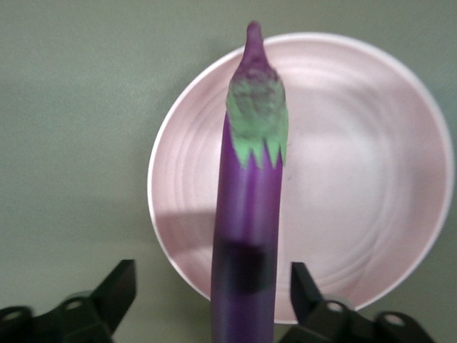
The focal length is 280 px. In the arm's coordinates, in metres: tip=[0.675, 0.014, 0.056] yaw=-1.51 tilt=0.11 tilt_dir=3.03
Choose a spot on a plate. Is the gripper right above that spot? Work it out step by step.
Plate: pixel (368, 176)
Going straight down, the gripper lands at: (213, 279)
Offset right in the image ≈ 0.109 m
Offset up in the image ≈ 0.050 m
Image right, in the arm's axes = (cos(yaw), sin(yaw)) = (cos(-1.51), sin(-1.51)) = (0.061, -0.998)
Image up, in the arm's axes = (-sin(yaw), cos(yaw)) = (0.998, 0.061)
Move = offset right · image right + offset up · image up = 0.109 · (0.061, -0.998) + 0.050 · (0.998, 0.061) = (0.057, -0.106) m
Target = tip + move = (0.675, 0.014) + (0.057, -0.106) = (0.732, -0.092) m
Length of the move = √(0.057² + (-0.106)²) = 0.120 m
Lined up (within 0.02 m)? 0.120 ≥ 0.02, so no
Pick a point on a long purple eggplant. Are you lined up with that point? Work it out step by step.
Long purple eggplant: pixel (254, 136)
Going straight down, the gripper lands at: (213, 279)
Offset right in the image ≈ 0.025 m
Offset up in the image ≈ 0.084 m
Image right, in the arm's axes = (cos(yaw), sin(yaw)) = (cos(-1.51), sin(-1.51)) = (0.061, -0.998)
Image up, in the arm's axes = (-sin(yaw), cos(yaw)) = (0.998, 0.061)
Move = offset right · image right + offset up · image up = 0.025 · (0.061, -0.998) + 0.084 · (0.998, 0.061) = (0.085, -0.020) m
Target = tip + move = (0.675, 0.014) + (0.085, -0.020) = (0.760, -0.006) m
Length of the move = √(0.085² + (-0.020)²) = 0.087 m
Lined up (within 0.02 m)? 0.087 ≥ 0.02, so no
